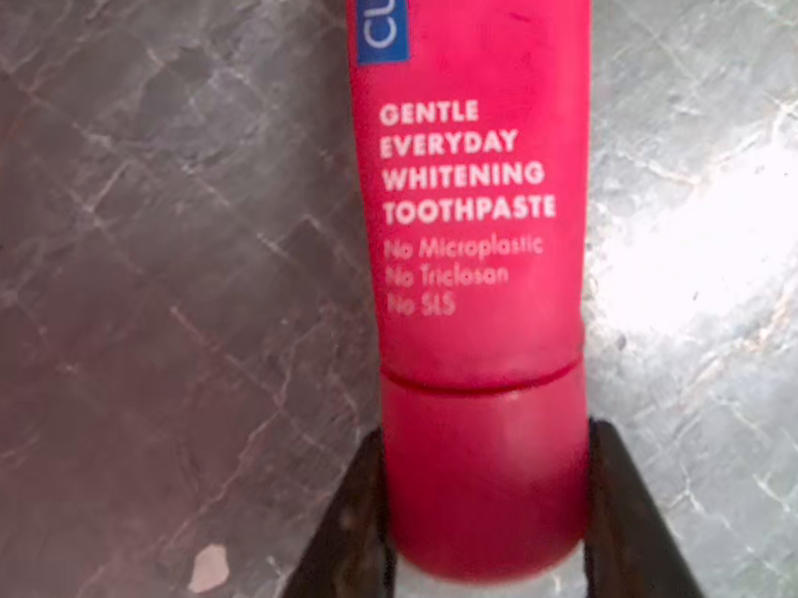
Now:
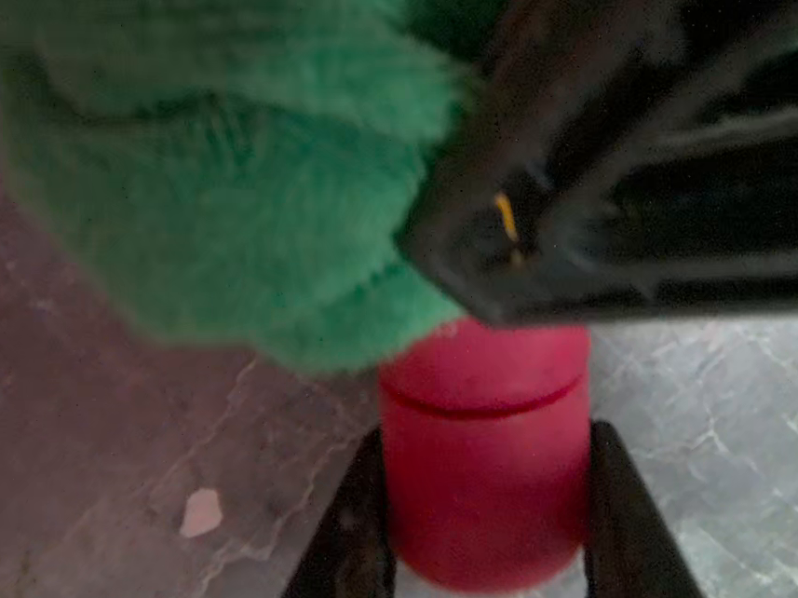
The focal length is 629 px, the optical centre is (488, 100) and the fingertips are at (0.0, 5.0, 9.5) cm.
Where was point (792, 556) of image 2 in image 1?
out of view
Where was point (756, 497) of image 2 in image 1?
[730, 554]
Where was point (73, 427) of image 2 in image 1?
[91, 485]
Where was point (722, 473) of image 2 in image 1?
[697, 531]
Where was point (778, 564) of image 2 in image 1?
out of view
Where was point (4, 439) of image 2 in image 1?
[25, 496]
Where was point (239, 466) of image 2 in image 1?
[247, 523]
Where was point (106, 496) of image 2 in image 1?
[120, 552]
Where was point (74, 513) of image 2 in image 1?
[88, 569]
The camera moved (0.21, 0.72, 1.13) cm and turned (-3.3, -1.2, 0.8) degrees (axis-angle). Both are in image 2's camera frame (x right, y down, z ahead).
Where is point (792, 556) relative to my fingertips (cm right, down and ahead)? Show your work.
In image 1: out of view, so can't triangulate
Estimated depth ~ 11.0 cm
Right of the camera ~ 5.3 cm
Down from the camera ~ 7.5 cm
Offset = (right, down, depth) - fingertips = (5.3, 7.5, 11.0) - (0.0, 5.0, 9.5) = (5.3, 2.5, 1.5) cm
Between the fingers? no
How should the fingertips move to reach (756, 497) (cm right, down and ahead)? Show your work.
In image 1: (730, 554)
Lens distortion: small
Without the rotation = (730, 554) rotated by (3.3, 1.2, -0.8) degrees = (741, 501)
Shift in x = 741 - 756 = -15 px
Pixels from centre = 741 - 488 = 253 px
Depth = (focal length * move right - pixels from centre * move ahead) / shift = (629 * 0.21 - 253 * 1.13) / (-15) = (132.09 - 285.89) / (-15) = -153.8 / (-15) = 10.3 cm
Right of the camera ~ 4.4 cm
Down from the camera ~ 6.1 cm
Offset = (right, down, depth) - fingertips = (4.4, 6.1, 10.3) - (0.0, 5.0, 9.5) = (4.4, 1.1, 0.8) cm
Between the fingers? maybe
